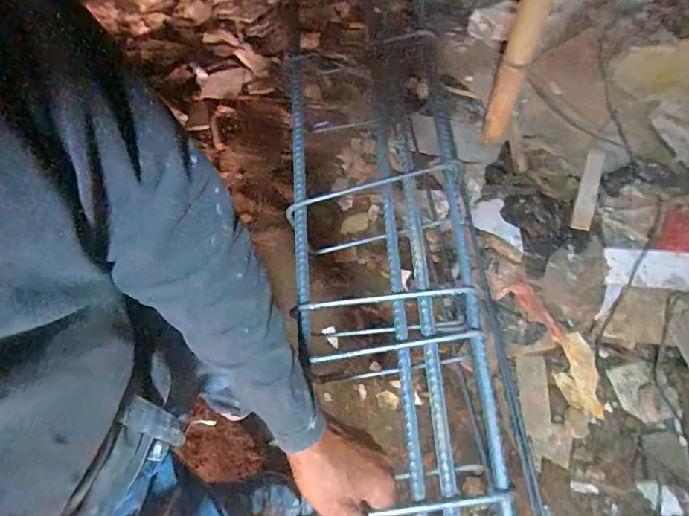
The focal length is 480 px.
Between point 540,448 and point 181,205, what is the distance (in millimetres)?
1136

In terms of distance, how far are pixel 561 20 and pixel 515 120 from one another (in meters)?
0.340

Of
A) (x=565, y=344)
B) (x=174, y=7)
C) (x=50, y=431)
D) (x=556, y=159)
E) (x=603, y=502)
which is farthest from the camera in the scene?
(x=174, y=7)

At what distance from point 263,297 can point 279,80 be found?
4.979ft

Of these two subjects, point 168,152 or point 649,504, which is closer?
point 168,152

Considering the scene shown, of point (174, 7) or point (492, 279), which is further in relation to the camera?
point (174, 7)

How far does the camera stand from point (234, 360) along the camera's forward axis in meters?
0.403

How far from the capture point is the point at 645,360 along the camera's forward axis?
4.028 ft

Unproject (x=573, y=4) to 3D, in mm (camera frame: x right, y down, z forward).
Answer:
(711, -787, 1479)

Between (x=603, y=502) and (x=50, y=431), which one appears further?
(x=603, y=502)

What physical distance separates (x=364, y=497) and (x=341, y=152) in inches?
50.89

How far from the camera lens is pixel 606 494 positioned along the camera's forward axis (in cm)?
111.7

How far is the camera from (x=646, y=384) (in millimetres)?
1214

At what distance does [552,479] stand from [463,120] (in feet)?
3.566

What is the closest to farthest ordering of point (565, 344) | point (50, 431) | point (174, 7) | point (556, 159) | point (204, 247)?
1. point (50, 431)
2. point (204, 247)
3. point (565, 344)
4. point (556, 159)
5. point (174, 7)

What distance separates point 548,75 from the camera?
1.487 meters

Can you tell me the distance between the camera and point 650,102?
1326 mm

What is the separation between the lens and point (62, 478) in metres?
0.297

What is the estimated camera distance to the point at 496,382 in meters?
1.218

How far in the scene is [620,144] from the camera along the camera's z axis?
4.326 feet

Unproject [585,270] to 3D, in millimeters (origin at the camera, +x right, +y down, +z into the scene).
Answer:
(632, 32, 1246)

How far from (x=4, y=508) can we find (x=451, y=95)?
5.269 feet

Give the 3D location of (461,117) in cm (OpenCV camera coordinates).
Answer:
(39.0, -46.7, 158.5)
